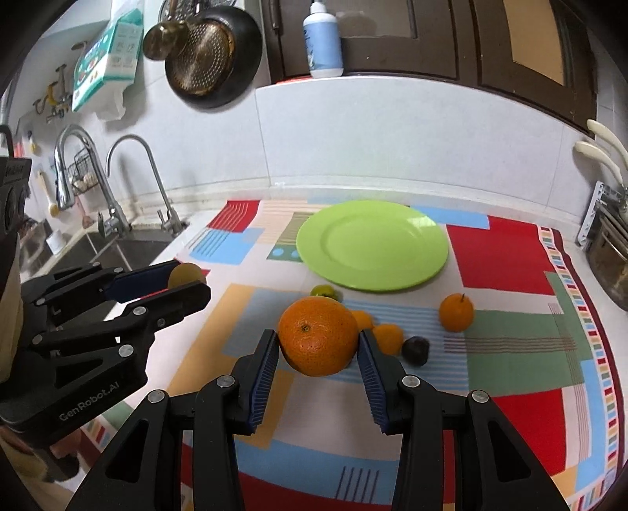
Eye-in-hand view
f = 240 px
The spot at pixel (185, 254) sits 0.36 meters from the camera.
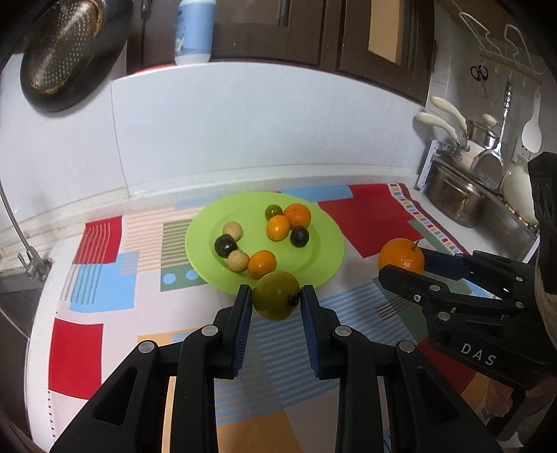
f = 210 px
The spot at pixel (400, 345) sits 0.06 meters from the camera.
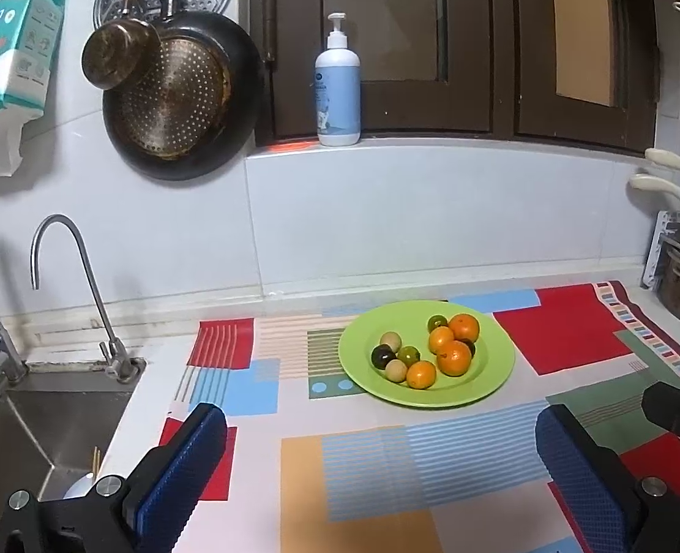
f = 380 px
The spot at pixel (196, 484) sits 0.08 meters from the camera.
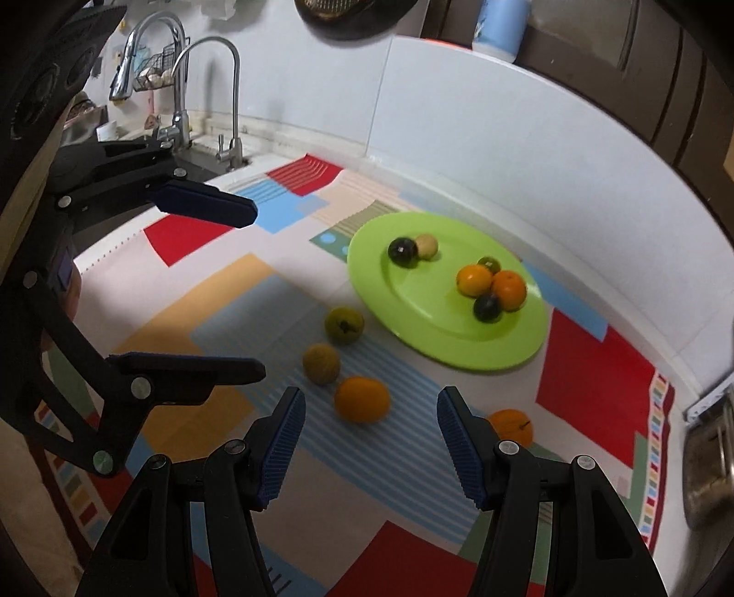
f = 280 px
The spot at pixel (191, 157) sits 0.46 meters from the camera.
